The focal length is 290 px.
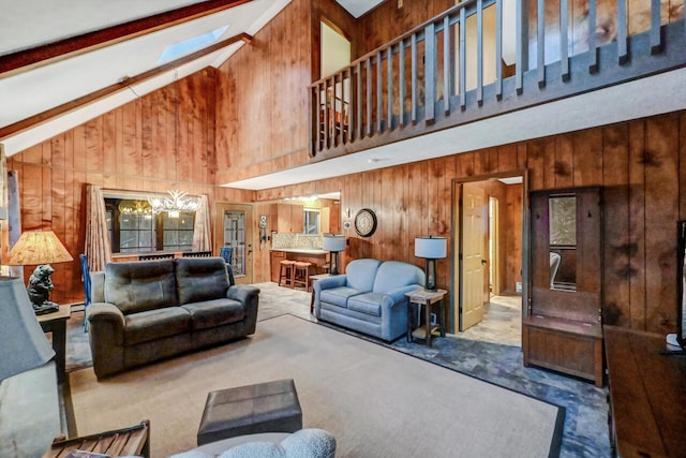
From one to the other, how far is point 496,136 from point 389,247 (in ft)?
7.26

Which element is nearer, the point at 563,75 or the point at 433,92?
the point at 563,75

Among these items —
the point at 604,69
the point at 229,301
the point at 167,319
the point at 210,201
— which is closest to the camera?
the point at 604,69

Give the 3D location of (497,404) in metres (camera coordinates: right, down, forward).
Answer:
(1.23, 1.40, 2.33)

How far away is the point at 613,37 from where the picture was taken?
2590 millimetres

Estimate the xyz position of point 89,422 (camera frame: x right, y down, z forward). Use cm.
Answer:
(-186, 142, 215)

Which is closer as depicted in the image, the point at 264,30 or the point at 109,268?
the point at 109,268

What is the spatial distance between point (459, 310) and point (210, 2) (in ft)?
15.6

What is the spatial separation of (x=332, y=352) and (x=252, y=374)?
0.93 metres

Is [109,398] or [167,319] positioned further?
[167,319]

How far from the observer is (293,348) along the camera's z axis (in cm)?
349

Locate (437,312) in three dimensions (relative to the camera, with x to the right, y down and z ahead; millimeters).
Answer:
(1319, 1162, 4074)

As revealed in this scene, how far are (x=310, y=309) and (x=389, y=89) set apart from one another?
363 centimetres

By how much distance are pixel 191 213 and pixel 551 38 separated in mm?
7265

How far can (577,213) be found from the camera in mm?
2979

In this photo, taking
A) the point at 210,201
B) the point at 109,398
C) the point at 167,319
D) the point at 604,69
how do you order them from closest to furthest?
the point at 604,69 < the point at 109,398 < the point at 167,319 < the point at 210,201

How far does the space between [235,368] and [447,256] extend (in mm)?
2932

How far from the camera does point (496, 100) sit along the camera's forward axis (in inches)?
99.3

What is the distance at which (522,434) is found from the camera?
78.9 inches

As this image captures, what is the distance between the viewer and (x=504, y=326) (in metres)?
4.27

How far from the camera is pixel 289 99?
500 centimetres

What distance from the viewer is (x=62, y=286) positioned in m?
5.07

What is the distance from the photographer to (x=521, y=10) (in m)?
2.31
